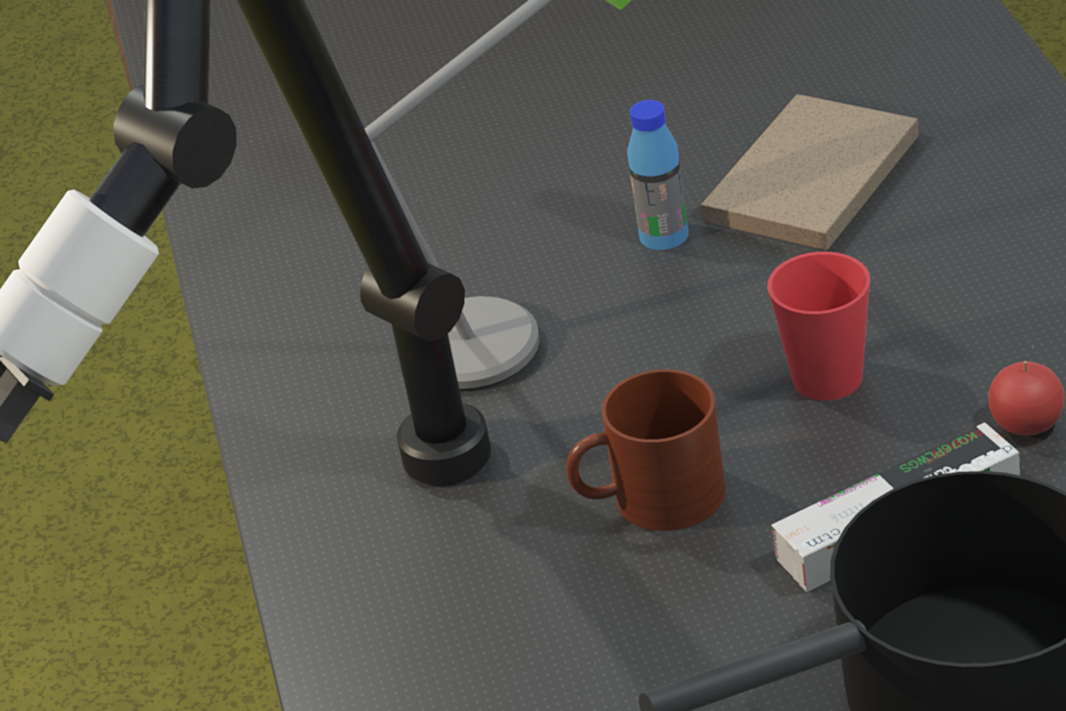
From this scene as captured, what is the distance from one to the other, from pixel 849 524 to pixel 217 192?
0.900 meters

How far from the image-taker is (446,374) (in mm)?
2128

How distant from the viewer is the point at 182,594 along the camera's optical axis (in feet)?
10.580

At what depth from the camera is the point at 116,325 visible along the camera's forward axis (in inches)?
145.14

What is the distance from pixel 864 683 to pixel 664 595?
9.07 inches

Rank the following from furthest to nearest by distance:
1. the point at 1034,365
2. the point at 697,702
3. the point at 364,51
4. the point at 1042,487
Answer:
1. the point at 364,51
2. the point at 1034,365
3. the point at 1042,487
4. the point at 697,702

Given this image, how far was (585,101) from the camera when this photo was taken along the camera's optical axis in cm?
260.1

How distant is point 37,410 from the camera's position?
11.675 ft

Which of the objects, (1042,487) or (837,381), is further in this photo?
(837,381)

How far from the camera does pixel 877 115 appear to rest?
8.116ft

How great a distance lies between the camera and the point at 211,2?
2.861 metres

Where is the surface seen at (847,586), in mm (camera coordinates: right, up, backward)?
(229, -168, -1916)

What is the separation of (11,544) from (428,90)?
1.412 meters

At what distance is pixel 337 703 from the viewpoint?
1.994m

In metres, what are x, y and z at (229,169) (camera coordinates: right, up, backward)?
(-0.300, 0.184, -2.596)

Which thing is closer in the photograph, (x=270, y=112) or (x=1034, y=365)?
(x=1034, y=365)

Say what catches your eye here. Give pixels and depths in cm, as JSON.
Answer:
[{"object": "box", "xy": [810, 171], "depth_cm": 241.7}, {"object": "cup", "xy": [822, 321], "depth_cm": 212.6}]

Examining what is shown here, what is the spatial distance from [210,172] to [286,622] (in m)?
0.443
